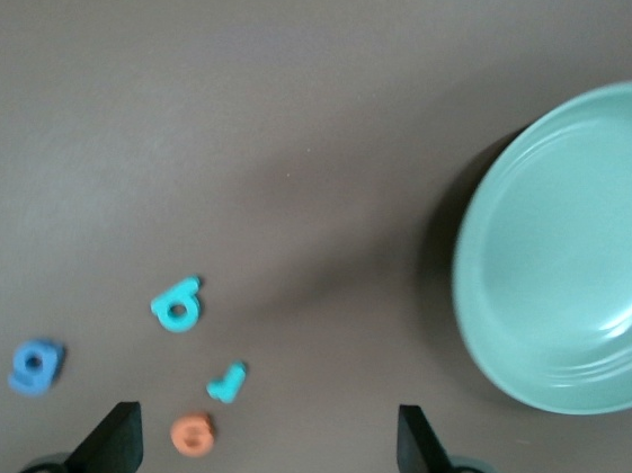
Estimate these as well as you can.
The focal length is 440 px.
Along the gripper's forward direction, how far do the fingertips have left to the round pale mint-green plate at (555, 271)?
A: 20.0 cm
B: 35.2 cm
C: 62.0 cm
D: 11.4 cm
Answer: D
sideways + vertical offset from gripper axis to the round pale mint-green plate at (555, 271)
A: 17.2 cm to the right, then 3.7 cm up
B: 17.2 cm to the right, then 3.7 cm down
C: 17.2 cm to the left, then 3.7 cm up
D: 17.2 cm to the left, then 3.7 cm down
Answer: A
